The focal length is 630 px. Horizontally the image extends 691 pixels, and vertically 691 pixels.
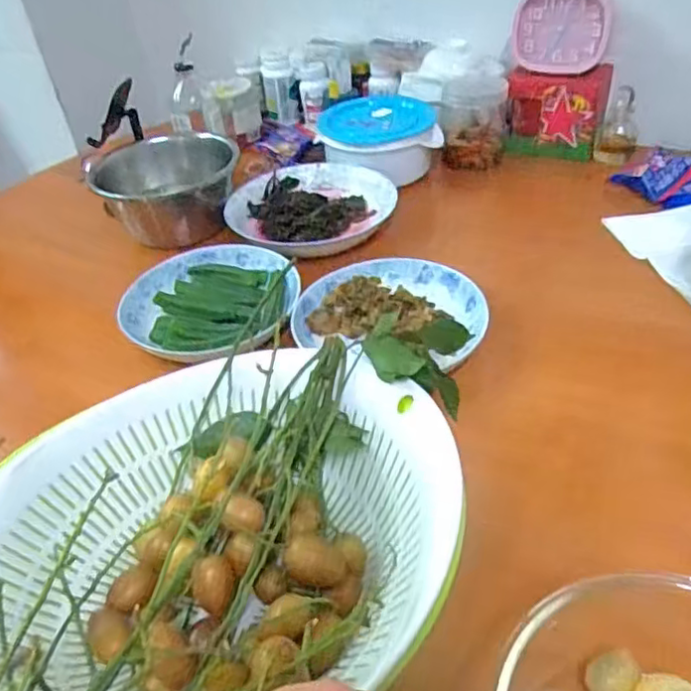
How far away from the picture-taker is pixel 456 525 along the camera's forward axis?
1.026ft

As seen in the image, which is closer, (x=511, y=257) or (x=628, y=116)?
(x=511, y=257)

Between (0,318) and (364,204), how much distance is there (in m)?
0.504

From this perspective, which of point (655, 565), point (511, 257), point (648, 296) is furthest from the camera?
point (511, 257)

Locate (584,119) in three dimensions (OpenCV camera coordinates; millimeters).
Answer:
(310, -294, 816)

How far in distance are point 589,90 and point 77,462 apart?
756 millimetres

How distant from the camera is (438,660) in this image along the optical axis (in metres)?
0.351

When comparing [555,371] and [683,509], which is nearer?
[683,509]

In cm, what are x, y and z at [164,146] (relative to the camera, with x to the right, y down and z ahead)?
(-22.7, -24.9, 78.6)

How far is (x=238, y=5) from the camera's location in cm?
123.4

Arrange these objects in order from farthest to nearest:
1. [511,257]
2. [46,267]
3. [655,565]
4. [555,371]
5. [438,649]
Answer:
[46,267] > [511,257] > [555,371] > [655,565] > [438,649]

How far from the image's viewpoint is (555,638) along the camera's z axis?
37.5cm

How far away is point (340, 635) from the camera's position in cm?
33.5

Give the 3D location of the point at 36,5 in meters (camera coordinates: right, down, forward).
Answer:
(-0.529, -0.582, 1.075)

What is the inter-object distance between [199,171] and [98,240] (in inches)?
10.60

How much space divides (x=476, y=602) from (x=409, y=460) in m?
0.098

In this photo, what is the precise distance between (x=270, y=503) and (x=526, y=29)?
2.418ft

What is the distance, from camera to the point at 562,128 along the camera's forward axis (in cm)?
83.4

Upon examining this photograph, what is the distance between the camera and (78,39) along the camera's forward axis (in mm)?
1147

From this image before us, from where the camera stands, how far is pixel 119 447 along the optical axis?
417 mm

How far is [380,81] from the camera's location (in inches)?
38.77

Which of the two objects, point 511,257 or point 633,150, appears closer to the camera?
point 511,257

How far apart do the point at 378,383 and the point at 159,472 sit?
0.165 metres
